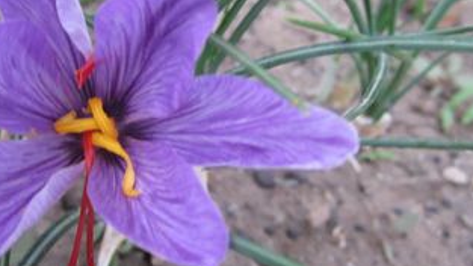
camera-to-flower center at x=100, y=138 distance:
125 millimetres
